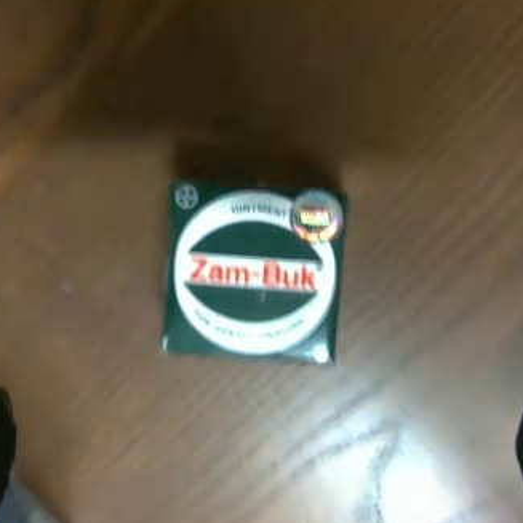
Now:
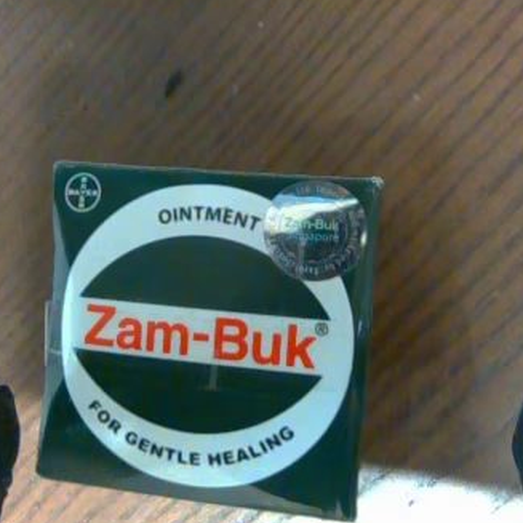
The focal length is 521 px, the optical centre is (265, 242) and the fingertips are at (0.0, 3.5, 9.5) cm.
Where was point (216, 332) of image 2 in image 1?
[264, 271]
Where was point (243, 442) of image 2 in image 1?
[278, 327]
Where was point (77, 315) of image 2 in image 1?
[185, 264]
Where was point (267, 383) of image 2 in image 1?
[291, 295]
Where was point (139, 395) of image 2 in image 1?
[221, 305]
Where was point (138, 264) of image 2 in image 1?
[219, 236]
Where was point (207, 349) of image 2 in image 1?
[259, 279]
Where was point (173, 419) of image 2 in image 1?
[240, 317]
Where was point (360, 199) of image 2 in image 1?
[340, 200]
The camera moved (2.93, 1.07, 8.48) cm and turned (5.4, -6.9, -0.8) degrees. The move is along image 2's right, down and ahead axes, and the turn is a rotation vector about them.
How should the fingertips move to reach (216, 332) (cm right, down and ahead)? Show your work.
In image 1: (264, 271)
Lens distortion: small
Without the rotation = (264, 271) rotated by (-5.4, 6.9, 0.8) degrees = (327, 322)
Parallax in x = 327 − 216 = 111 px
Pixels from centre = 327 − 265 = 62 px
Depth = (focal length × move right − pixels from centre × move ahead) / parallax = (521 × 2.93 − 62 × 8.48) / 111 = (1526.53 − 525.76) / 111 = 1000.77 / 111 = 9.0 cm
Right of the camera = (x − centre x) × depth / focal length = (216 − 265) × 9.0 / 521 = -0.8 cm
Down from the camera = (y − centre y) × depth / focal length = (332 − 242) × 9.0 / 521 = 1.6 cm
Offset = (right, down, depth) − fingertips = (-0.8, 1.6, 9.0) − (0.0, 3.5, 9.5) = (-0.8, -1.9, -0.5) cm
Between the fingers? no
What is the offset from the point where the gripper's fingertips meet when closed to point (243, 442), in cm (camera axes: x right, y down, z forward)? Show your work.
In image 1: (278, 327)
Lens distortion: small
Without the rotation = (278, 327) rotated by (-5.4, 6.9, 0.8) degrees = (341, 380)
Parallax in x = 341 − 243 = 98 px
Pixels from centre = 341 − 265 = 76 px
Depth = (focal length × move right − pixels from centre × move ahead) / parallax = (521 × 2.93 − 76 × 8.48) / 98 = (1526.53 − 644.48) / 98 = 882.05 / 98 = 9.0 cm
Right of the camera = (x − centre x) × depth / focal length = (243 − 265) × 9.0 / 521 = -0.4 cm
Down from the camera = (y − centre y) × depth / focal length = (442 − 242) × 9.0 / 521 = 3.5 cm
Offset = (right, down, depth) − fingertips = (-0.4, 3.5, 9.0) − (0.0, 3.5, 9.5) = (-0.4, 0.0, -0.5) cm
Between the fingers? yes
